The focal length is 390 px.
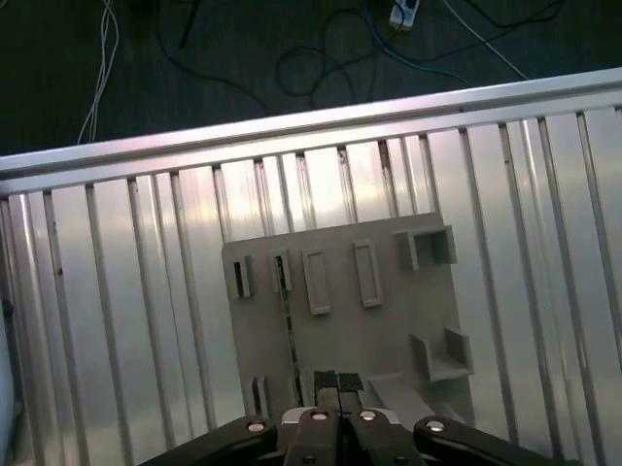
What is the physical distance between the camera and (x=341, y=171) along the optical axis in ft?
1.212

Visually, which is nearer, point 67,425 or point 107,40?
point 67,425

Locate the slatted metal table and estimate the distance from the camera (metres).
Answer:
(116,292), 0.354 metres

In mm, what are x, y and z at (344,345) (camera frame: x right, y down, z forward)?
(32, 97, 351)

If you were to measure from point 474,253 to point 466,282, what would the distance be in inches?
1.11

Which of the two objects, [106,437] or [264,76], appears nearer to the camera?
[106,437]

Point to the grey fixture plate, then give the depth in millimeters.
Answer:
(390, 335), 353 millimeters

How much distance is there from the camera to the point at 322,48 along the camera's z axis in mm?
1201

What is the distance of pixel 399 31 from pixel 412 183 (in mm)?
1059

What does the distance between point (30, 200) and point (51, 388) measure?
175 millimetres

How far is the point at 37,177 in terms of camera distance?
1.163 feet

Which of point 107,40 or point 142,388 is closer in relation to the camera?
point 142,388

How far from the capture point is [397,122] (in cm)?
36.8

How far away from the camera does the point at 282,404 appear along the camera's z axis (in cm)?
34.7

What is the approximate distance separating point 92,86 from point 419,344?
4.197 feet

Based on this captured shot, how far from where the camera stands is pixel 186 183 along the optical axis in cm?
36.1

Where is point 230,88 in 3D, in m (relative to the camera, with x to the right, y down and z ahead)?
(-0.243, -0.465, 1.189)

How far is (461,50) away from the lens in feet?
4.006

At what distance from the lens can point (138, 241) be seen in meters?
0.358
